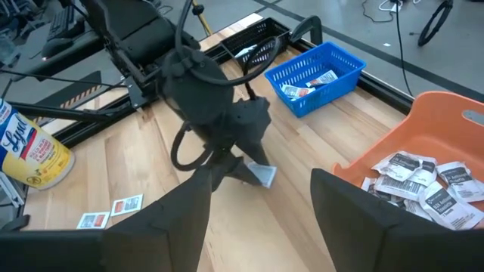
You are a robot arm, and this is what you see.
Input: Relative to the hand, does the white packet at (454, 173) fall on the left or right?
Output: right
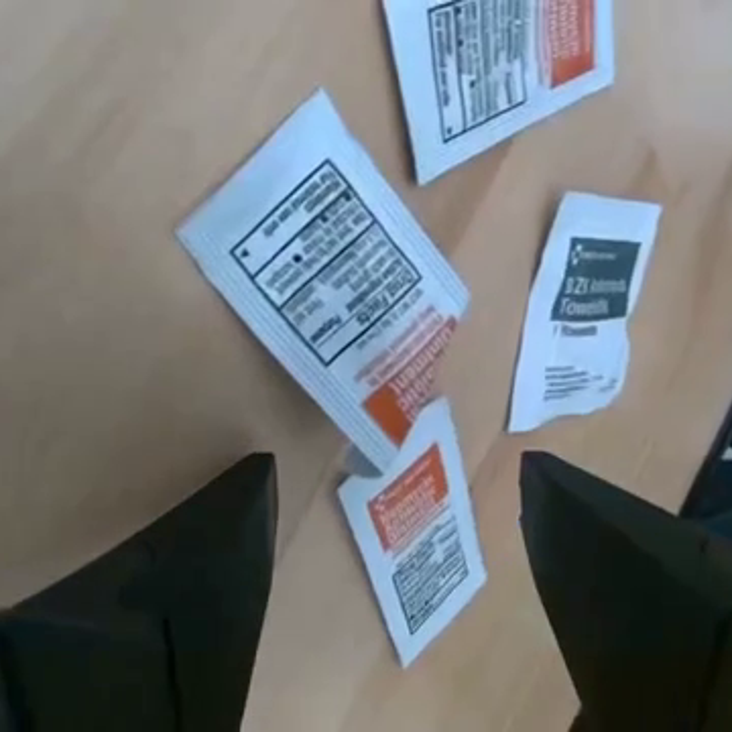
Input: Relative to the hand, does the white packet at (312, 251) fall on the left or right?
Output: left
